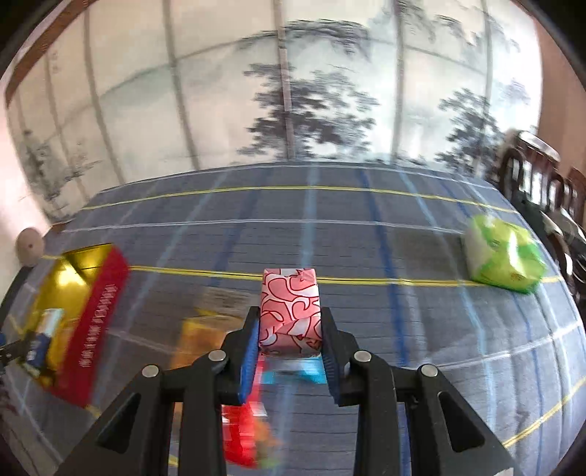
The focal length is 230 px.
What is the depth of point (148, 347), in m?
0.193
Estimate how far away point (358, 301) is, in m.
0.224
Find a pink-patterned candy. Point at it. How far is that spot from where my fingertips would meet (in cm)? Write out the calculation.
Where the fingertips would meet: at (290, 315), depth ≈ 12.9 cm
Pink-patterned candy: at (289, 296), depth ≈ 11.3 cm
Ahead = object depth - fingertip depth = 11.3 - 12.9 = -1.6 cm
Right of the fingertips ≈ -0.1 cm
Down from the fingertips ≈ -1.5 cm
Total distance = √(ahead² + right² + down²) = √((-1.6)² + (-0.1)² + (-1.5)²) = 2.2 cm
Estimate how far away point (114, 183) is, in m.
1.006
